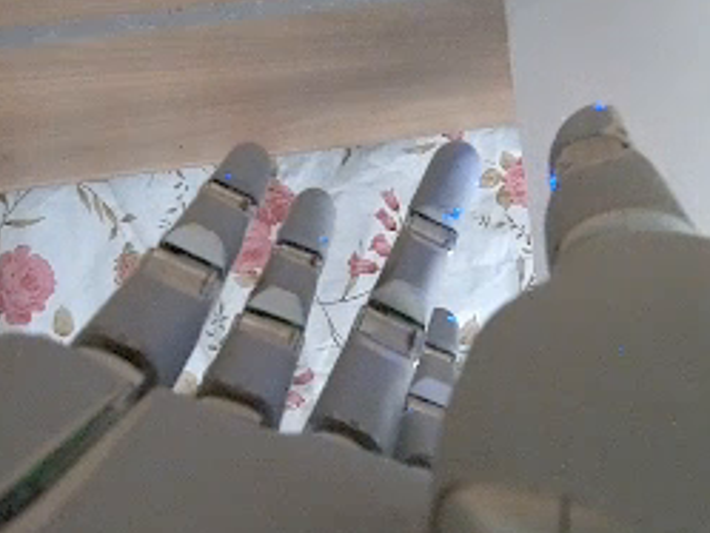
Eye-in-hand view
If I'm looking through this camera, how far away is the pitcher seen at <694, 38>, in millimeters? Leave out the unit. 278
Which of the point at <240, 209> and the point at <104, 98> is at the greater distance from the camera? point at <104, 98>
Length of the straight line joining the point at <312, 332> and the pitcher seen at <694, 38>, in millimeters? Leave out the unit. 434
Hey, which is nearer the camera, the point at <397, 329> or the point at <526, 266>? point at <397, 329>
What depth does the camera see the point at <64, 155> at, in millimeters? Leave out the unit. 535
How distant is the point at <397, 329> from the point at <240, 209>, in millimeters? Leave out the unit. 47
